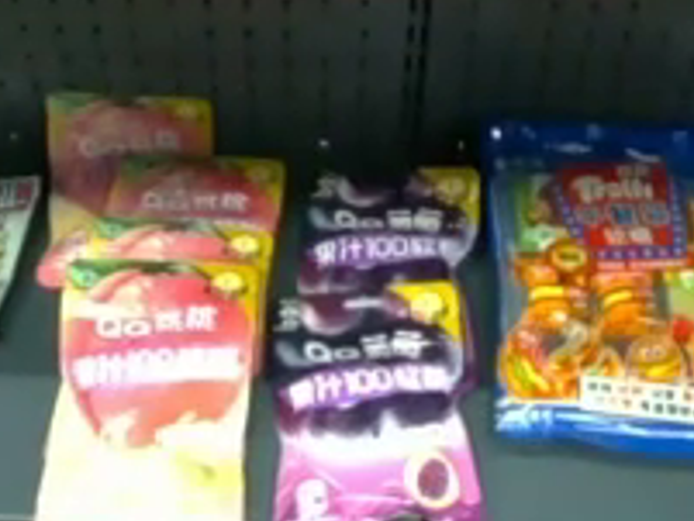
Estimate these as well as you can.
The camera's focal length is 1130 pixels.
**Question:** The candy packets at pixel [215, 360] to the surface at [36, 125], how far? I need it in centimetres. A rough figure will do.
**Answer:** Somewhere around 25 centimetres.

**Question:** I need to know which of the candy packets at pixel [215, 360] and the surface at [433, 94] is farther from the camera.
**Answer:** It's the surface at [433, 94].

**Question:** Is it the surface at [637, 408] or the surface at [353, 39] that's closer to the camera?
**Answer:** The surface at [637, 408] is closer.

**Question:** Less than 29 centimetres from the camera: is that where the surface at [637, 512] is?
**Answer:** Nope.

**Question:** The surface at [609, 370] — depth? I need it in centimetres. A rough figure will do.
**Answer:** 63 centimetres from the camera.

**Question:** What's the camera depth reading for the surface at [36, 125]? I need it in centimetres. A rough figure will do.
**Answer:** Close to 77 centimetres.

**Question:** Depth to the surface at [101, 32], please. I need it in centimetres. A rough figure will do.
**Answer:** Maybe 71 centimetres.

